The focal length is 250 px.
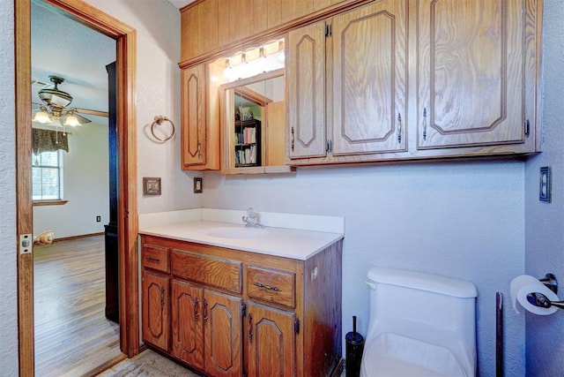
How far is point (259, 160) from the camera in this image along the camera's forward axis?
1888mm

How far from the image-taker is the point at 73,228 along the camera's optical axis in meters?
5.12

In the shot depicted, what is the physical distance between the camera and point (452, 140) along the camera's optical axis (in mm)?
1122

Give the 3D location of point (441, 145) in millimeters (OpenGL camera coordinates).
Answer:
(724, 197, -1144)

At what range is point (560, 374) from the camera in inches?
30.5

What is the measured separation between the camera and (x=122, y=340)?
5.78 ft

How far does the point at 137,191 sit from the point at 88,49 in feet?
5.72

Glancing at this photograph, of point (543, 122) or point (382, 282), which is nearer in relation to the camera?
point (543, 122)

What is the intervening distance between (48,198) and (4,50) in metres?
5.31

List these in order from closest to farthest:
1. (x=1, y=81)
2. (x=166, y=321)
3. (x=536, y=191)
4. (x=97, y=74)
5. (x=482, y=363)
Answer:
1. (x=1, y=81)
2. (x=536, y=191)
3. (x=482, y=363)
4. (x=166, y=321)
5. (x=97, y=74)

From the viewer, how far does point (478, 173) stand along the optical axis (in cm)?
127

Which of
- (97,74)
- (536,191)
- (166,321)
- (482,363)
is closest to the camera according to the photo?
(536,191)

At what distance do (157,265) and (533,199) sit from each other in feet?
6.76

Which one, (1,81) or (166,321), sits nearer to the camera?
(1,81)

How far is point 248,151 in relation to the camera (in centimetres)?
194

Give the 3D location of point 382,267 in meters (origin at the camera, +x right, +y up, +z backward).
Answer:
(0.60, -0.47, -1.49)

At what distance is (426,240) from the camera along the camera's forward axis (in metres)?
1.39

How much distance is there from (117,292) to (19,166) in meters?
1.67

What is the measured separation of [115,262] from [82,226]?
4.16 meters

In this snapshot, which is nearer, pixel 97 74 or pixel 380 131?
pixel 380 131

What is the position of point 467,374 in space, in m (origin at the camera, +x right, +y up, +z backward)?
(0.76, -0.76, -1.02)

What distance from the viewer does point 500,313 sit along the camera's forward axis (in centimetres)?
119

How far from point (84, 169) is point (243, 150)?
200 inches
